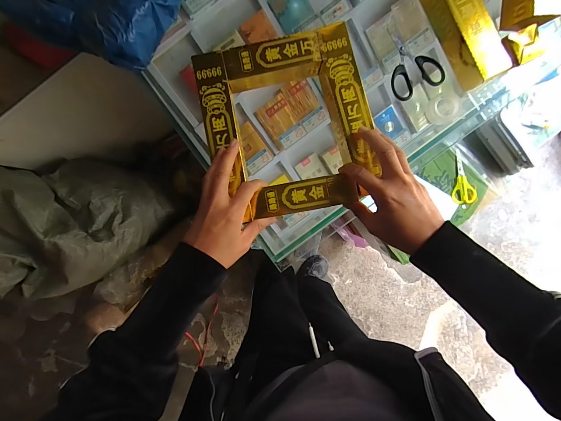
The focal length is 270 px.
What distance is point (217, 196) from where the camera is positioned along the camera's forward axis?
329 millimetres

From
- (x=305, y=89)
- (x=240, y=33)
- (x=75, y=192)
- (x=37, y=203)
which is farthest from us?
(x=75, y=192)

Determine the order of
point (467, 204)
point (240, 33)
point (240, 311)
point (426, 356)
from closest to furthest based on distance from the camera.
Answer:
1. point (426, 356)
2. point (240, 33)
3. point (467, 204)
4. point (240, 311)

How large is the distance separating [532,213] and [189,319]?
61.68 inches

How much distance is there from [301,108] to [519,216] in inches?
50.32

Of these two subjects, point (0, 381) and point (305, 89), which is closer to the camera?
point (305, 89)

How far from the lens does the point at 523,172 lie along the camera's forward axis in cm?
122.1

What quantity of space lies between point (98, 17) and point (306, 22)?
0.329 meters

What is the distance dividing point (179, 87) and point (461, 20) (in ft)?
1.489

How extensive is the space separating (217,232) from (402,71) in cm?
34.6

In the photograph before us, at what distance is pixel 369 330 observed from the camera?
125.6cm

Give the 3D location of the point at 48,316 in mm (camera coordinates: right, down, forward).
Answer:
(-1124, 512, 1311)

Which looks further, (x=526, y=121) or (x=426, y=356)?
(x=526, y=121)

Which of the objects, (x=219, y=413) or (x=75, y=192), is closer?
(x=219, y=413)

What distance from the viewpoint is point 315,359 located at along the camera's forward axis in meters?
0.430

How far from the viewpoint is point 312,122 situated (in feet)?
1.774

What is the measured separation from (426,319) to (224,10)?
1.368 m

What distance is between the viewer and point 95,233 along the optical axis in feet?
2.769

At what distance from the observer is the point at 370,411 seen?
309 mm

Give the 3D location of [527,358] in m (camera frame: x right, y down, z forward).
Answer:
(0.234, 0.140, 0.256)

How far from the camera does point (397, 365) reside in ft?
1.271

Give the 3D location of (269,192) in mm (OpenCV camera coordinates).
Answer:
(-14, -24, 361)

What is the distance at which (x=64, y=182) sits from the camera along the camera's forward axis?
0.825 meters
